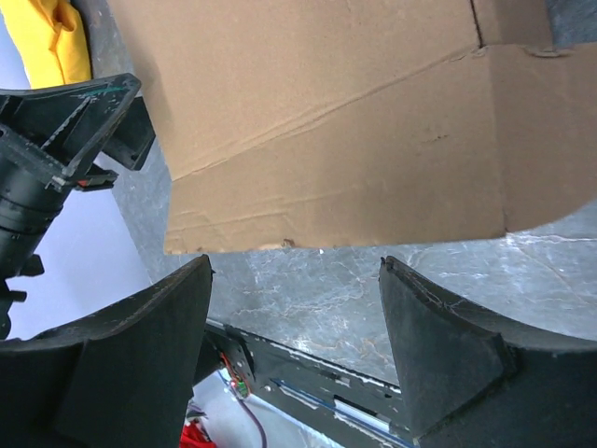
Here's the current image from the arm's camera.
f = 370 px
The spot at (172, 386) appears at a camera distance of 10.2 centimetres.
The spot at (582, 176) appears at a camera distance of 10.3 centimetres.
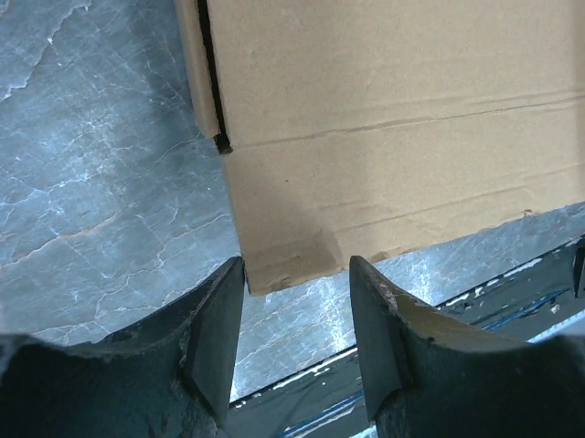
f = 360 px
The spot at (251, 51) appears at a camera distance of 12.4 centimetres.
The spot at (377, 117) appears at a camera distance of 14.5 centimetres.
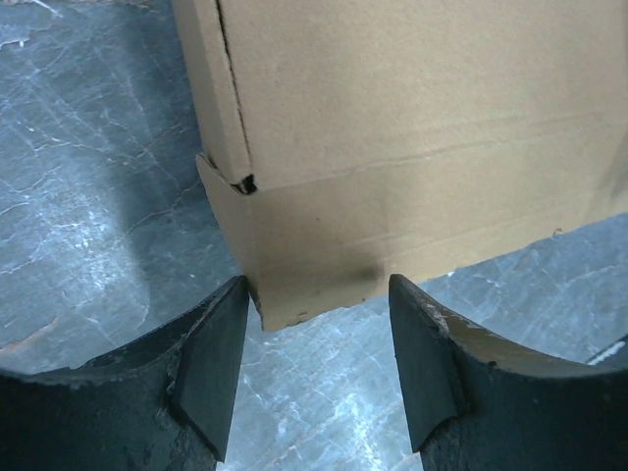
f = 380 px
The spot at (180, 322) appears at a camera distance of 9.9 centimetres.
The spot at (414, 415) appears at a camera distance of 10.8 centimetres.
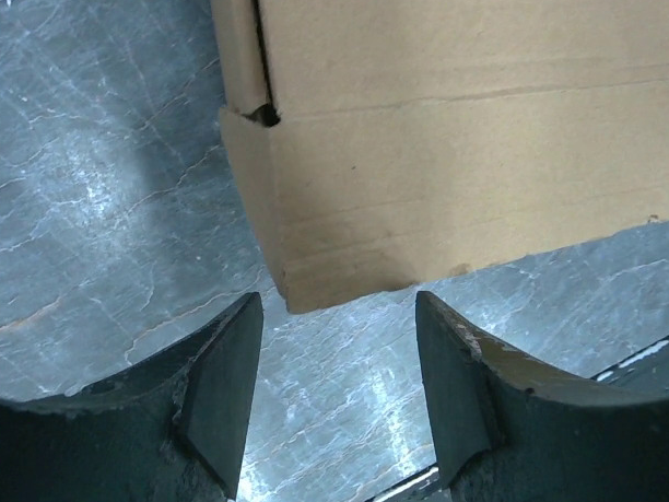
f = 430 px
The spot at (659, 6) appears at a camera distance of 13.7 centimetres.
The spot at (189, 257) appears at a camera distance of 17.8 centimetres.
